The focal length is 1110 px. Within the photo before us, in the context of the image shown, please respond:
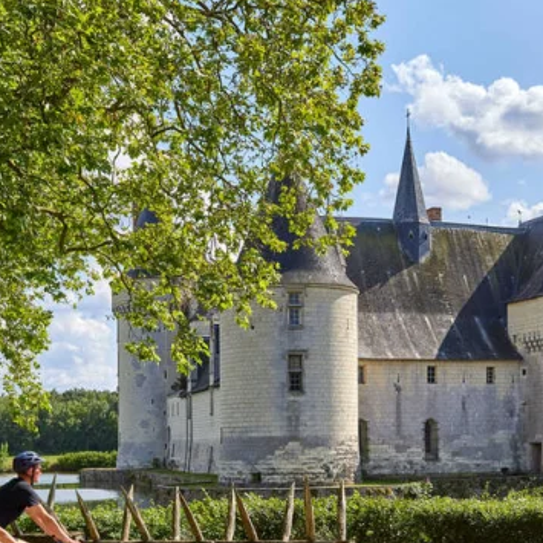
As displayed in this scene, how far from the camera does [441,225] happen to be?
161ft

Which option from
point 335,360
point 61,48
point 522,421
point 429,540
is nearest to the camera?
point 61,48

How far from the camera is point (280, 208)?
54.7 ft

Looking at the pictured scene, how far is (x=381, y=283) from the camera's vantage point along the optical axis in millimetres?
45465

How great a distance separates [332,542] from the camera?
39.5 feet

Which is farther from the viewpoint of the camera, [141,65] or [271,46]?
[271,46]

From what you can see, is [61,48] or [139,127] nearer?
[61,48]

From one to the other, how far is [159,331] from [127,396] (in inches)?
133

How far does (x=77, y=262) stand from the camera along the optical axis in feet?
50.6

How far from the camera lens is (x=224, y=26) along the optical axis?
625 inches

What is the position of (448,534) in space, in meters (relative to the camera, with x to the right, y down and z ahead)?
(2.32, 3.45, 14.47)

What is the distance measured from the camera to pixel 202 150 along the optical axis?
50.7ft

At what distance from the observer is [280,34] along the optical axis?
15738 mm

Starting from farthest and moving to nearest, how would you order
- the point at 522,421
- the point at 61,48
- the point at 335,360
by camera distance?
the point at 522,421
the point at 335,360
the point at 61,48

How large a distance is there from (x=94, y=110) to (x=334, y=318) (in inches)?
988

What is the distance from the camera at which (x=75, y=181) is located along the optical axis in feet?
44.0

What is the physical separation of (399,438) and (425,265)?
7982 millimetres

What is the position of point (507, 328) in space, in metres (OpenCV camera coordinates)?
(9.77, 2.36, 46.29)

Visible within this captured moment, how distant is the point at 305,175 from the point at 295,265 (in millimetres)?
20366

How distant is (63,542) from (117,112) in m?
7.19

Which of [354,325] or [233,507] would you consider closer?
[233,507]

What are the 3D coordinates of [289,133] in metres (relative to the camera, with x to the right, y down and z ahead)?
(0.25, -1.89, 15.40)

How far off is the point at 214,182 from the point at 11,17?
4.45 meters
